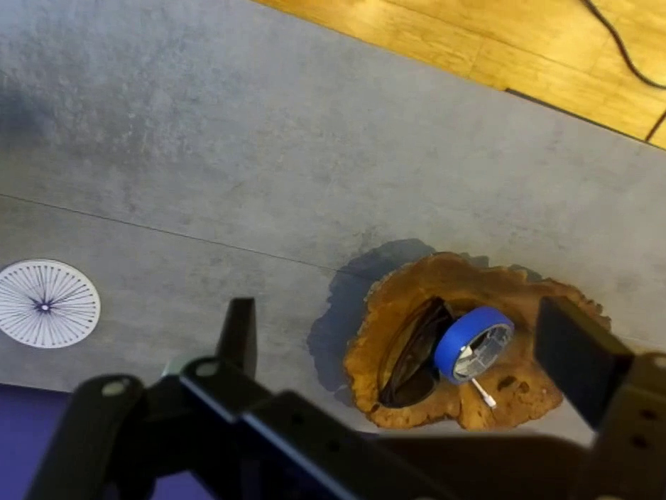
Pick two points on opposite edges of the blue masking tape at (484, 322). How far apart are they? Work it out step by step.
Real span: about 9.2 cm
Edges: (442, 373), (502, 313)
Apparent span = sqrt((502 - 442)^2 + (373 - 313)^2) = 85 px
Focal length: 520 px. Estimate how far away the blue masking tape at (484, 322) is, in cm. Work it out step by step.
Depth = focal length * real span / apparent span = 520 * 9.2 / 85 = 56.3 cm
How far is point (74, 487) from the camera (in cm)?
8.2
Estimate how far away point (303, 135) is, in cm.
48.9
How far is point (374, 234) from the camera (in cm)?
55.0
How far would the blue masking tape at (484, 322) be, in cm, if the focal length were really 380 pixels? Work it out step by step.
Depth = focal length * real span / apparent span = 380 * 9.2 / 85 = 41.1 cm
